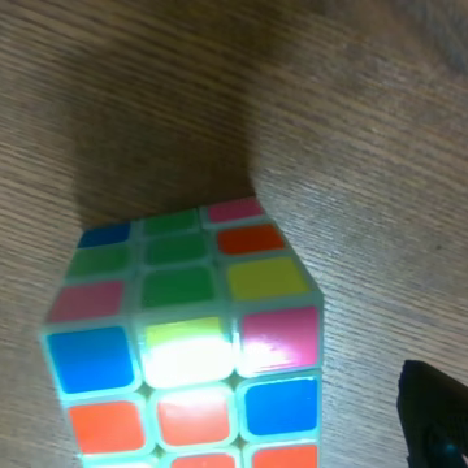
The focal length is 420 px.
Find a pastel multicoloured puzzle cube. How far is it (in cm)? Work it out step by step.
Pixel: (181, 338)
Endpoints: (42, 332), (323, 332)
Size in the image = 323 − 42 = 281 px
Real size ≈ 5.4 cm
Distance = focal length × real size ÷ size in the image = 420 × 5.4 ÷ 281 = 8.1 cm
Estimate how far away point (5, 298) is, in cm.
14.4
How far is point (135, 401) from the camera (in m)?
0.088
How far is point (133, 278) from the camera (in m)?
0.095
